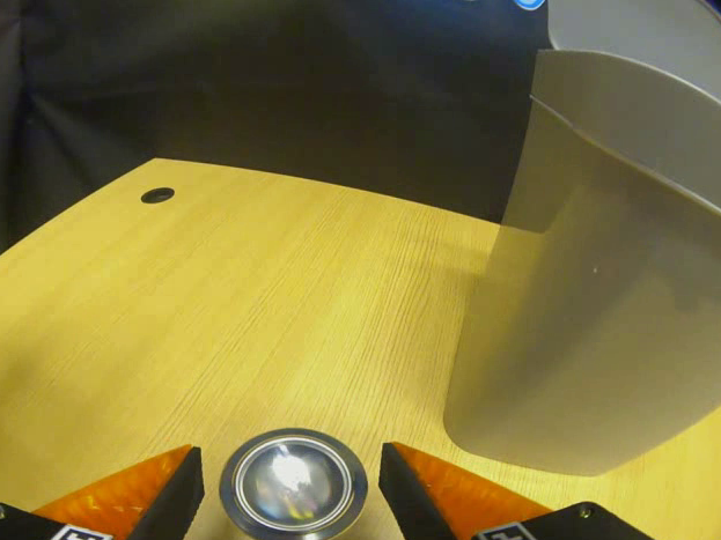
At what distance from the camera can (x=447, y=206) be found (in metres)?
0.519

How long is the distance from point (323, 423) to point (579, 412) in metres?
0.176

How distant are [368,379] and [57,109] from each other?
29.06 inches

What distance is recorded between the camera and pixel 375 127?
46.7 centimetres

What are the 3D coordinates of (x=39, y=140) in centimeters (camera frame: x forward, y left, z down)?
(48.0, 60.6, -31.9)

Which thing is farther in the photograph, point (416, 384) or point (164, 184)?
point (164, 184)

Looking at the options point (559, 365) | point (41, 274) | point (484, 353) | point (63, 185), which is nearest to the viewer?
point (559, 365)

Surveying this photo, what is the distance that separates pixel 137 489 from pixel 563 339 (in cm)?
18.4

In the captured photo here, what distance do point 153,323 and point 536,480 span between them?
36.7 cm

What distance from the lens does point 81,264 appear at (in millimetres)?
349

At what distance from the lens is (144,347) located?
0.896 ft

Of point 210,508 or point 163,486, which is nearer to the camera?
point 163,486

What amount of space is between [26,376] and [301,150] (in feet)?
1.592

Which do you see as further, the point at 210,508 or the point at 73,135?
the point at 73,135

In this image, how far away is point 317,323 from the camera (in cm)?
32.3

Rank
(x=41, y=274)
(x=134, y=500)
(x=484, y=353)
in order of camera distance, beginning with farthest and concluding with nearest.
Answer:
(x=41, y=274), (x=484, y=353), (x=134, y=500)

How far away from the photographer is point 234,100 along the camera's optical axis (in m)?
0.481

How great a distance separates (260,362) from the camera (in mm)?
281

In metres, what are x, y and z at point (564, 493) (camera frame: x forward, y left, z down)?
(0.210, -0.177, 0.190)

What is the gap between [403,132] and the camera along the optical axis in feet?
1.513

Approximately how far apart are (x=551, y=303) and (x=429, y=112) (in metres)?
0.371

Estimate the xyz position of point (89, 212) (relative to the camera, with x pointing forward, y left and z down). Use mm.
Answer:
(443, 401, -111)

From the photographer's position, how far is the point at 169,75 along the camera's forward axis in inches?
18.30
